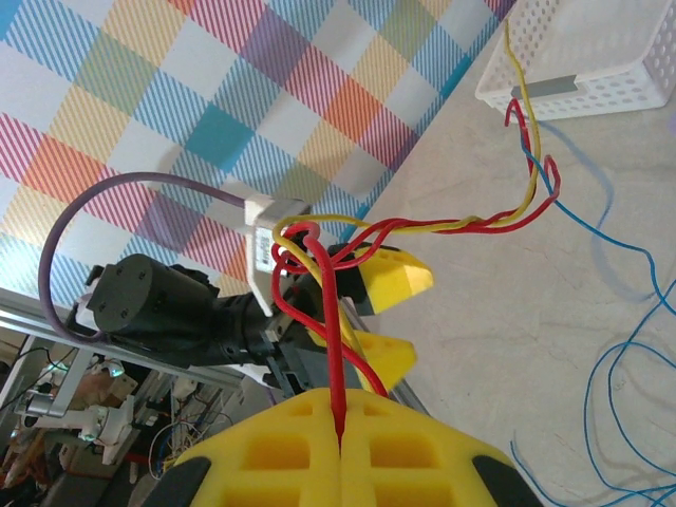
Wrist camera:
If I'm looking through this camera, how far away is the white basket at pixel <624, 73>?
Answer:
about 40.7 centimetres
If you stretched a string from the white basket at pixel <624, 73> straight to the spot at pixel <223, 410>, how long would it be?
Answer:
about 89.3 centimetres
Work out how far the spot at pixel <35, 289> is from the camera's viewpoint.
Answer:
about 69.7 centimetres
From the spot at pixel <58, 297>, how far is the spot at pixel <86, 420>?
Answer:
about 71.6 centimetres
